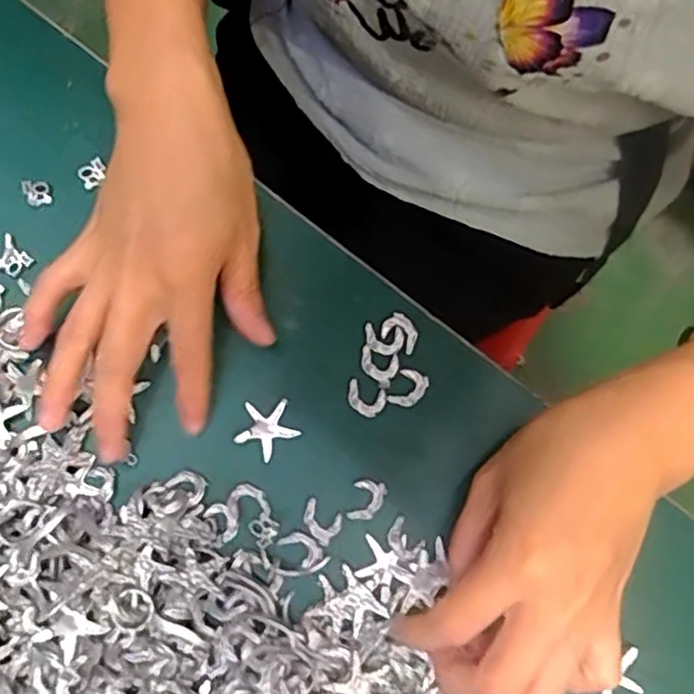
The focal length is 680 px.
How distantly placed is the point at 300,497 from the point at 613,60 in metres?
0.223

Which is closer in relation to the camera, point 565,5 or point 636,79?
point 565,5

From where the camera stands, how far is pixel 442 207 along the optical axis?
0.444 metres

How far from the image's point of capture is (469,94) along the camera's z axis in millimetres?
349

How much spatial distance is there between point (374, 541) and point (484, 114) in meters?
0.229

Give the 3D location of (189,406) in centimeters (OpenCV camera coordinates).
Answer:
(-7.3, 2.7, 31.5)

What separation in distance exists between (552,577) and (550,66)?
0.184m

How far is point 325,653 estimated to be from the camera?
298 mm

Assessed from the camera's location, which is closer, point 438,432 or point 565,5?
point 565,5

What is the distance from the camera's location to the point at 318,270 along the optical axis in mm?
340

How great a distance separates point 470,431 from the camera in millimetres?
326

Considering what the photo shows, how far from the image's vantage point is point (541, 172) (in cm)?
41.7

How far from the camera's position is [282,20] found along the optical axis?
1.453 ft

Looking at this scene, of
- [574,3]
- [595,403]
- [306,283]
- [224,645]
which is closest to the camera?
[574,3]

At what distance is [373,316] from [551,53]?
0.144 m

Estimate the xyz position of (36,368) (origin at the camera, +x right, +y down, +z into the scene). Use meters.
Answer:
(-0.147, 0.010, 0.322)

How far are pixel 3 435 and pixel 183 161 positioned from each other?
0.507 ft

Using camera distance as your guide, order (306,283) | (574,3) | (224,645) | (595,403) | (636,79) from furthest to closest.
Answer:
(306,283), (224,645), (595,403), (636,79), (574,3)

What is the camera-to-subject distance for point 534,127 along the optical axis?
0.377 metres

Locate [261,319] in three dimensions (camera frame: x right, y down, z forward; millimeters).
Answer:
(-40, -13, 314)

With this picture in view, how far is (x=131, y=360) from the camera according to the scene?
0.968 feet

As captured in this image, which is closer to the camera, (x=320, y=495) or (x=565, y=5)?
(x=565, y=5)

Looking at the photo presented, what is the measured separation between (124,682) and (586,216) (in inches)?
14.66
